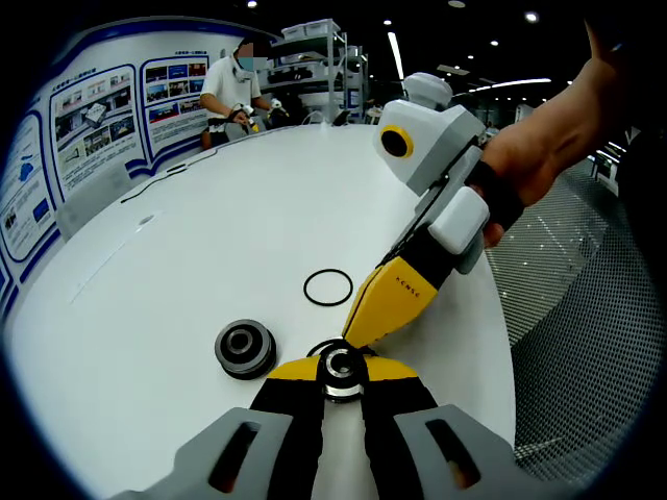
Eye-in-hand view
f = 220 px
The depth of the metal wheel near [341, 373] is 11.5 cm.
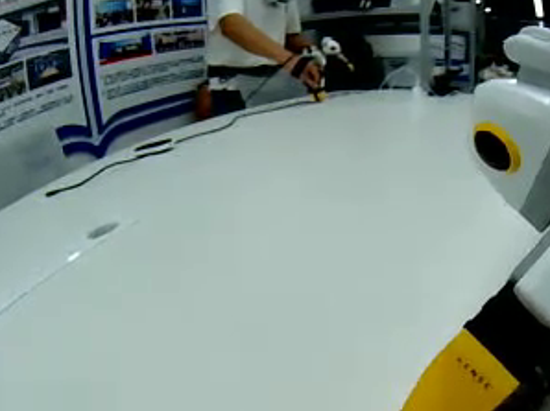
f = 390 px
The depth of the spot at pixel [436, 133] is 69.7 cm.
